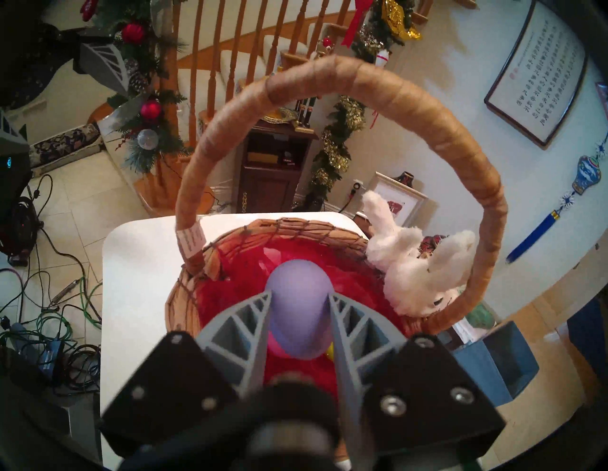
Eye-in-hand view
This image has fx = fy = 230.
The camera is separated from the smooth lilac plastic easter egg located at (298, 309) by 5 inches.
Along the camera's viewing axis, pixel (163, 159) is 39 inches out.
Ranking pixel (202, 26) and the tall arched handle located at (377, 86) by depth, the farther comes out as pixel (202, 26).
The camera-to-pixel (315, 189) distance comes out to 53 inches.
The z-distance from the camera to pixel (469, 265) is 5 inches.
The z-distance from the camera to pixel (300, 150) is 44 inches.
